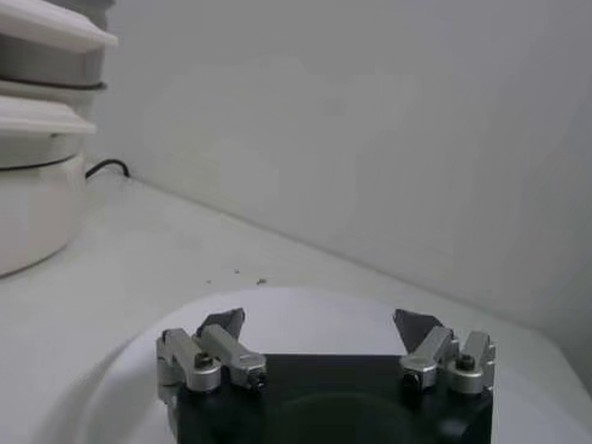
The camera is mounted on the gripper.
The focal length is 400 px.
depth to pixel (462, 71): 45 centimeters
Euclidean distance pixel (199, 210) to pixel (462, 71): 39 centimeters
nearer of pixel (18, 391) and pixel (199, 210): pixel (18, 391)
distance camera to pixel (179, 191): 60 centimeters
